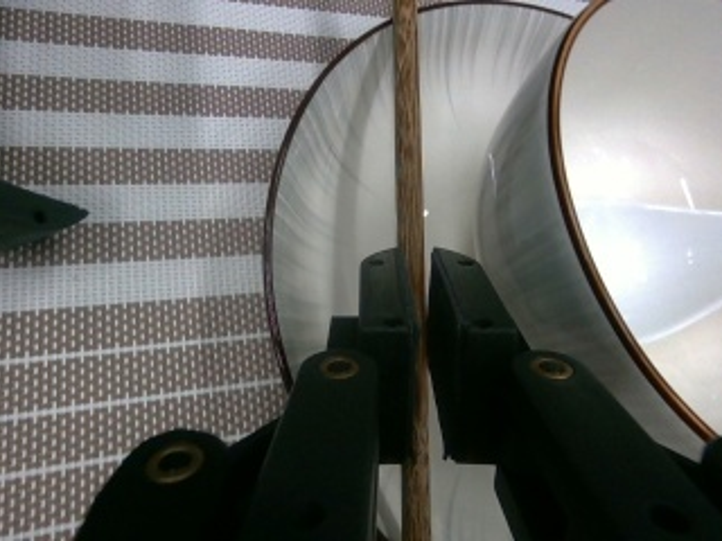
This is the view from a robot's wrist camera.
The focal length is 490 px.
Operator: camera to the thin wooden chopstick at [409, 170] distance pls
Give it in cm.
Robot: Approximately 11.8 centimeters.
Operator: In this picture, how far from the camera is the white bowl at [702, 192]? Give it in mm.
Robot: Somewhere near 137 millimeters.
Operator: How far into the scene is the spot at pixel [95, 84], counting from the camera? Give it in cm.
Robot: The depth is 14.2 centimeters.
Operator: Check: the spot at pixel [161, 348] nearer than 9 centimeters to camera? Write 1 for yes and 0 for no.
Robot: 0
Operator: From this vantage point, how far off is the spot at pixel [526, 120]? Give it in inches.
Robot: I'd say 3.7 inches.
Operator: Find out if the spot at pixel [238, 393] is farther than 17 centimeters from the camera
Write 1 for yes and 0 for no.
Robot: 0
